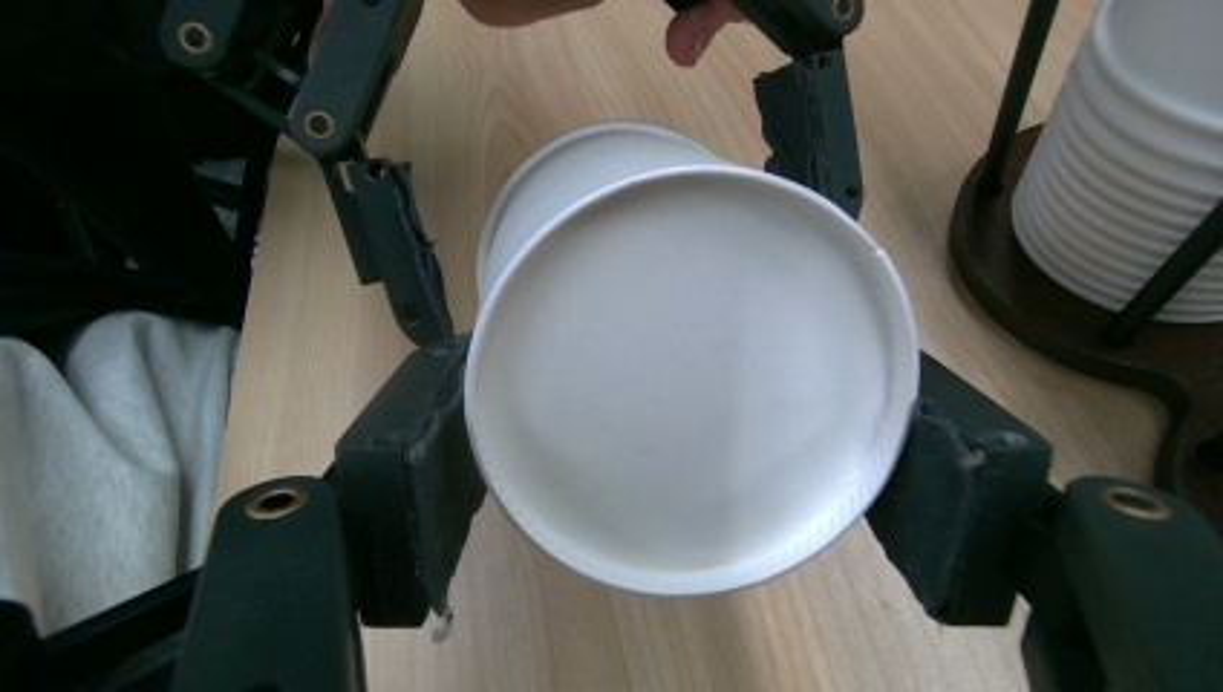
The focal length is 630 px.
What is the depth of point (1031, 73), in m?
0.173
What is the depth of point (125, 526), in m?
0.217
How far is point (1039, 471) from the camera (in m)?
0.066
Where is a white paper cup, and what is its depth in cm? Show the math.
Location: (693, 353)
Edge pixels: (483, 291), (891, 466)
Span in pixels = √((891 - 483)² + (466 - 291)²) = 444 px
True span ≈ 5.2 cm
Distance from the camera = focal length · true span / span in pixels = 630 · 5.2 / 444 = 7.4 cm
